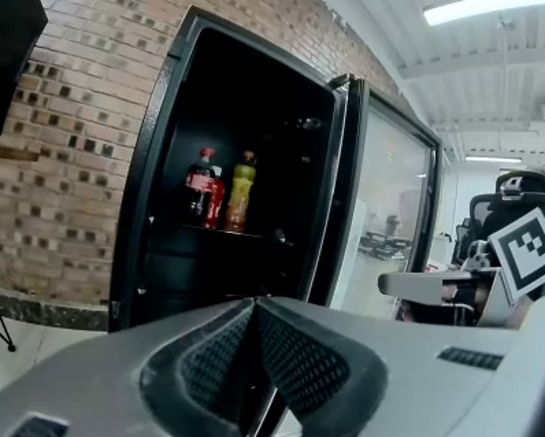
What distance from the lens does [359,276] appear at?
19.90 inches

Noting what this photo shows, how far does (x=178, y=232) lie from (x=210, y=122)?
1.146ft

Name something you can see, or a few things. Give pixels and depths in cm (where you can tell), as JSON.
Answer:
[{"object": "brick wall", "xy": [80, 51], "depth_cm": 46.3}, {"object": "strip light", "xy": [489, 4]}]

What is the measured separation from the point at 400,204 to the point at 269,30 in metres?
1.244

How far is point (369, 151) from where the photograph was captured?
1.465ft

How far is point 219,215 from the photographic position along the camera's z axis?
1.940 ft

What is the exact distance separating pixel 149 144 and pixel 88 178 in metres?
0.662

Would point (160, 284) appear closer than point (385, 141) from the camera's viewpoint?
No

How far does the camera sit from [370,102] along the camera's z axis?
41.4cm

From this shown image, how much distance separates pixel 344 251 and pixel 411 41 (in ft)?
10.364

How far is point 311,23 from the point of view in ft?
3.818

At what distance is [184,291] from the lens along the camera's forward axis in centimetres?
63.3

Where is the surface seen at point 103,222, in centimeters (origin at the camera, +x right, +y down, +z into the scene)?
(-68.8, 3.4, 68.9)

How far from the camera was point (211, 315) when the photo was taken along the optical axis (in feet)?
0.309

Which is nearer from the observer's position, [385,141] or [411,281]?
[411,281]

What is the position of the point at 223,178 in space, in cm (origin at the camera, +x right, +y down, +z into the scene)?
(-14.7, -12.0, 60.7)

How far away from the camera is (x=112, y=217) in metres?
0.710

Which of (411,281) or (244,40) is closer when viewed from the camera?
(411,281)
